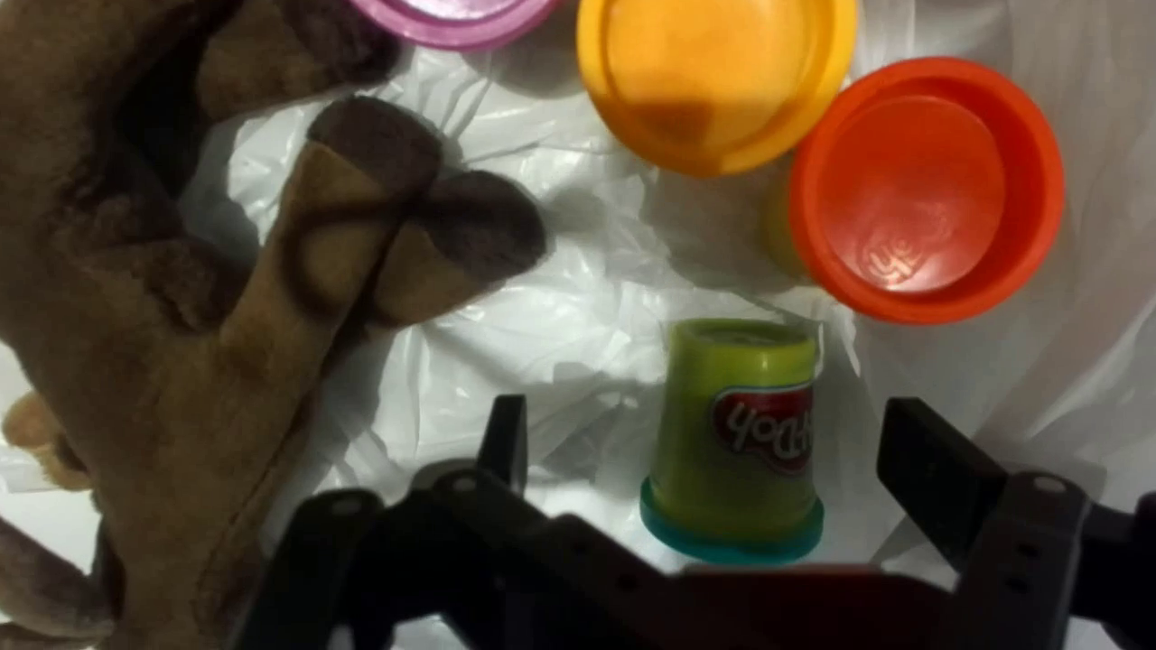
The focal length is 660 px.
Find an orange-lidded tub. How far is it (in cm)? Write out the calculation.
Position in the image: (714, 76)
Opposite edges: (585, 88), (839, 88)
Size in the image = 839 − 585 = 254 px
True size ≈ 4.7 cm
Depth = focal length × true size / size in the image = 660 × 4.7 / 254 = 12.2 cm
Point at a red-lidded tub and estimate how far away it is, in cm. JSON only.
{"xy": [913, 195], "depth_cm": 13.2}
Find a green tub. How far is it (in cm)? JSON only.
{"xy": [740, 434], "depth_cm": 16.2}
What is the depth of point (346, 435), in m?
0.203
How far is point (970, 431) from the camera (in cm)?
19.2
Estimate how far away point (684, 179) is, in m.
0.180
